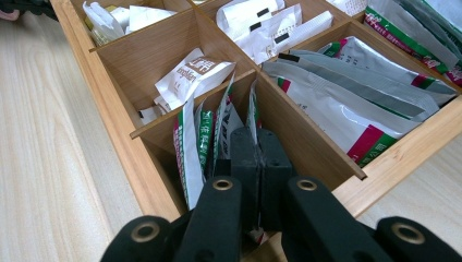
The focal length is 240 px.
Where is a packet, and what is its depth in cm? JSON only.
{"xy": [199, 73], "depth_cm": 14.6}
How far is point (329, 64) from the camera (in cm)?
11.6
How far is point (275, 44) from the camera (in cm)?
13.2
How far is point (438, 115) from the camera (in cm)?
10.5
